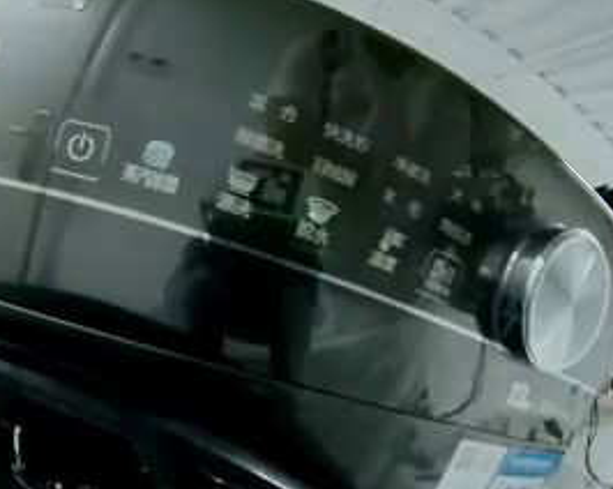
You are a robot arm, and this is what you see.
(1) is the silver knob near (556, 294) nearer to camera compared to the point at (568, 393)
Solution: Yes
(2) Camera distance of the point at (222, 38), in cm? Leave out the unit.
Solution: 11.8
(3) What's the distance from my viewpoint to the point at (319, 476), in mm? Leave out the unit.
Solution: 127
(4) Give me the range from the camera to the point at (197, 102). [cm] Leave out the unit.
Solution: 11.6
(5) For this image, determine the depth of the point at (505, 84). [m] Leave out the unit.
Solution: 0.147
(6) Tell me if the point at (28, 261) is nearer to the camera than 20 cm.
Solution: Yes
